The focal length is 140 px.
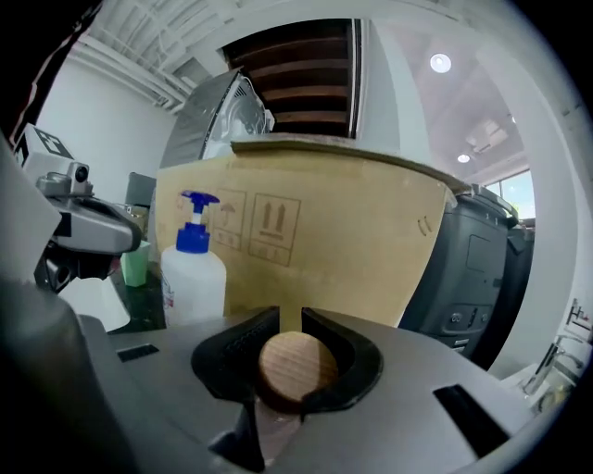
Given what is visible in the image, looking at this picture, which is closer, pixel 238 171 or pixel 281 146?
pixel 281 146

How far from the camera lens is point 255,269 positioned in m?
0.152

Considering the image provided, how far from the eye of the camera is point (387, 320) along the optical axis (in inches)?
4.53

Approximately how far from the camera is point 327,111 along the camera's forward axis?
3.839ft

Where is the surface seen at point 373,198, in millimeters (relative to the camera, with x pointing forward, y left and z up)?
(105, -64, 31)

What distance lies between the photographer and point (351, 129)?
124.5 cm

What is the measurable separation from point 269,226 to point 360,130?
180.4 centimetres

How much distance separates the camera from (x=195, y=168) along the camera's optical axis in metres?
0.170

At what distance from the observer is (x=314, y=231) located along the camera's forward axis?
0.409ft

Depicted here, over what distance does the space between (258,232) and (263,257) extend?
0.089ft

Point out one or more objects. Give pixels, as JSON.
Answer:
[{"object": "round wooden cap", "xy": [296, 369]}]

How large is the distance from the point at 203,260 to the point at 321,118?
1.694 m

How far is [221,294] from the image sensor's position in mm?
109

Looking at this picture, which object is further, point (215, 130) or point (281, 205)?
point (215, 130)

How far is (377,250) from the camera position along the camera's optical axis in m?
0.110

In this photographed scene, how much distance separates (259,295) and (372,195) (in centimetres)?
15.8

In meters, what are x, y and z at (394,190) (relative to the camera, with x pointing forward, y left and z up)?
(0.098, -0.081, 0.038)

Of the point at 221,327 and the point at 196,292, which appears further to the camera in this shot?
the point at 196,292
